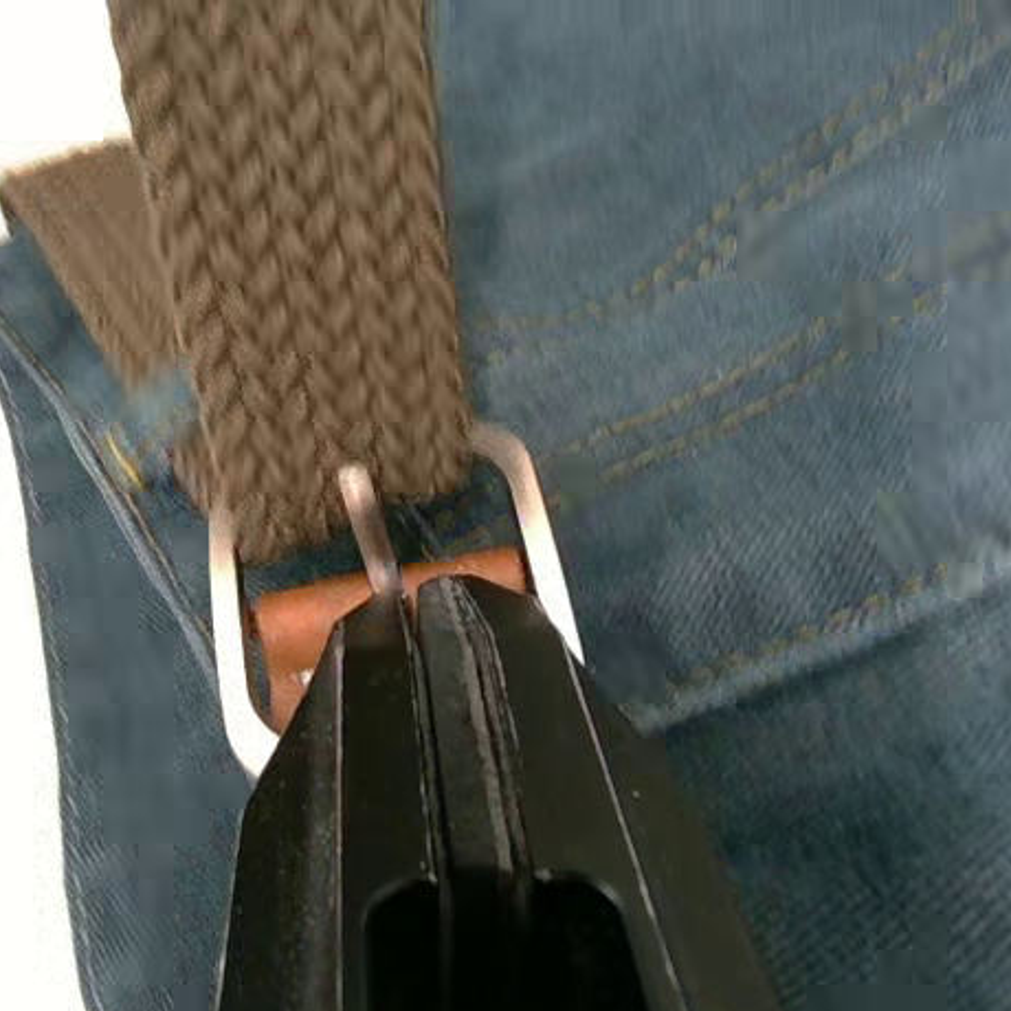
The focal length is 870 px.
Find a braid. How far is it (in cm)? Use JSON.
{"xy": [300, 267], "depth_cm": 9.1}
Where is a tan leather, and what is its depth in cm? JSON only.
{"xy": [308, 623], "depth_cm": 9.4}
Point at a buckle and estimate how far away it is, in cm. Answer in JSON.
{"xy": [530, 506], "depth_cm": 9.5}
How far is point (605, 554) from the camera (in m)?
0.10
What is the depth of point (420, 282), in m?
0.10
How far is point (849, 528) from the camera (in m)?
0.09
